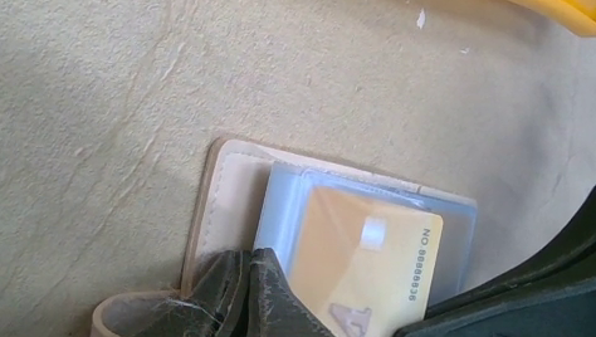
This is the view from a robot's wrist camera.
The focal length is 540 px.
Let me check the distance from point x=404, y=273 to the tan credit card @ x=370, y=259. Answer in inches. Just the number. 0.6
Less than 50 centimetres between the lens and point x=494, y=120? yes
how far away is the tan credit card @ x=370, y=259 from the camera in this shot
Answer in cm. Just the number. 17.9
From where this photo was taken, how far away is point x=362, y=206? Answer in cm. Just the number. 17.9
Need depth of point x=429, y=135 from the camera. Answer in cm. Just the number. 22.0
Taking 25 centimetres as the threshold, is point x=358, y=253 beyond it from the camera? no
